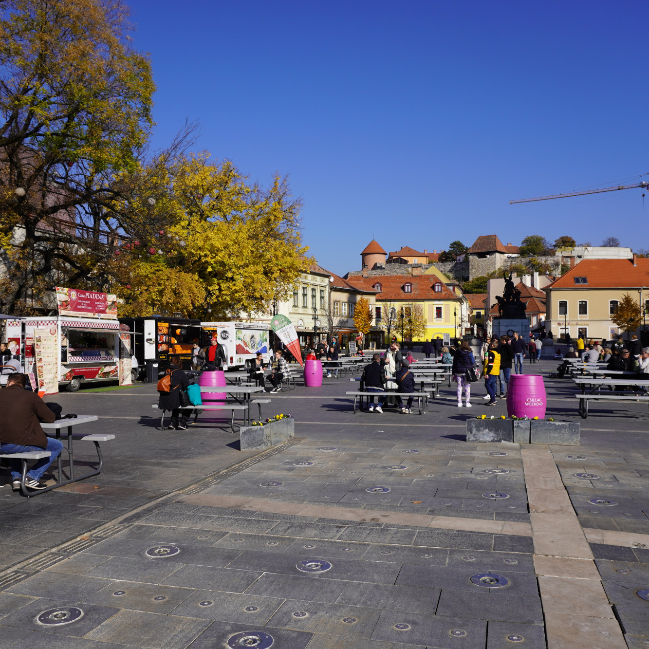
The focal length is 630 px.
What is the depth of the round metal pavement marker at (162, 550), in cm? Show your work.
Edges: (145, 552), (179, 550)
Actual size parallel to the image plane ≈ 29.7 cm
Size in pixels = √((179 − 145)² + (552 − 550)²) = 34 px
Depth = focal length × actual size / size in pixels = 630 × 29.7 / 34 = 550.3 cm
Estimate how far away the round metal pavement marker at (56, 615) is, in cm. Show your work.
Edges: (35, 619), (83, 613)
Actual size parallel to the image plane ≈ 32.4 cm
Size in pixels = √((83 − 35)² + (619 − 613)²) = 48 px
Depth = focal length × actual size / size in pixels = 630 × 32.4 / 48 = 425.2 cm
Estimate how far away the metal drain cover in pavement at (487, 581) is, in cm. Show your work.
Edges: (470, 580), (507, 580)
Actual size parallel to the image plane ≈ 27.6 cm
Size in pixels = 507 − 470 = 37 px
Depth = focal length × actual size / size in pixels = 630 × 27.6 / 37 = 469.9 cm
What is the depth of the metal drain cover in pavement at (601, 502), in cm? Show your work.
Edges: (589, 501), (617, 503)
Actual size parallel to the image plane ≈ 30.1 cm
Size in pixels = √((617 − 589)² + (503 − 501)²) = 28 px
Depth = focal length × actual size / size in pixels = 630 × 30.1 / 28 = 677.2 cm
